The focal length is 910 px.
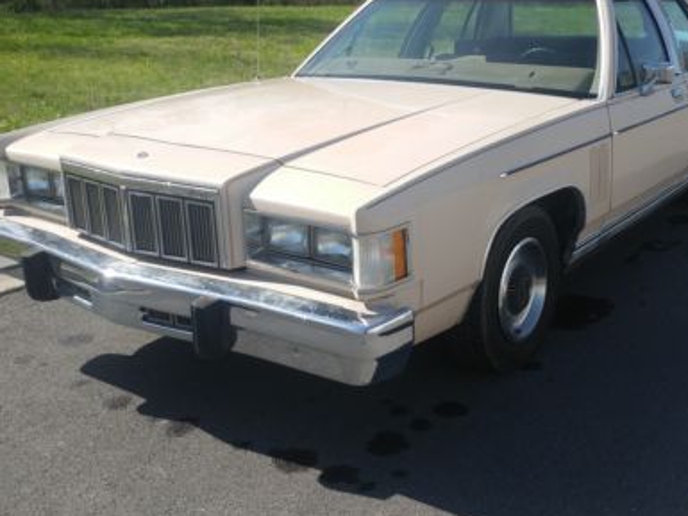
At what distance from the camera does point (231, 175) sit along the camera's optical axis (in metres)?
3.21

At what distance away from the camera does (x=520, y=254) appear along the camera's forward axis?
3875 mm

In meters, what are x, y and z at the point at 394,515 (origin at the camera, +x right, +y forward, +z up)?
(0.17, 3.05, -0.86)

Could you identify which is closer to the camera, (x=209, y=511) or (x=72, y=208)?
(x=209, y=511)

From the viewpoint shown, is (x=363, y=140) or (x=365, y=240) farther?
(x=363, y=140)

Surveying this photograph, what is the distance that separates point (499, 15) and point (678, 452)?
2.68 meters

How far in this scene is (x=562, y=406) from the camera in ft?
12.2

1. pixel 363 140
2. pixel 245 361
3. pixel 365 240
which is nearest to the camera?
pixel 365 240

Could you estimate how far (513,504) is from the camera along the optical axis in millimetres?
3062

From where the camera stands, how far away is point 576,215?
4.16m

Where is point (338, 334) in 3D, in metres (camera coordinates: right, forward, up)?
(-0.02, 2.97, -0.25)

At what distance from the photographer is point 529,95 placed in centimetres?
428

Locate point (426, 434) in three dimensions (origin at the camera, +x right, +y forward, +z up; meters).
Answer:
(0.32, 3.56, -0.70)

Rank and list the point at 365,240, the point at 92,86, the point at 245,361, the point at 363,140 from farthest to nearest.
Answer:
the point at 92,86, the point at 245,361, the point at 363,140, the point at 365,240

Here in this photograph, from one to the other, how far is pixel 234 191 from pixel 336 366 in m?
0.71

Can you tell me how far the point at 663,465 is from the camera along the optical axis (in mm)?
3248

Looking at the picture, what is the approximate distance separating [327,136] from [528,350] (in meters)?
1.33

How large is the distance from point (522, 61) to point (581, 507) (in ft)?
8.05

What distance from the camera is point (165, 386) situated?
404cm

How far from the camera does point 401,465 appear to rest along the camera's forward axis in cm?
336

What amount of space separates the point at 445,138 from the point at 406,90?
0.99 meters

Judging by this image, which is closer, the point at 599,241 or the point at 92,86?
the point at 599,241

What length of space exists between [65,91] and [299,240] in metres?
7.32
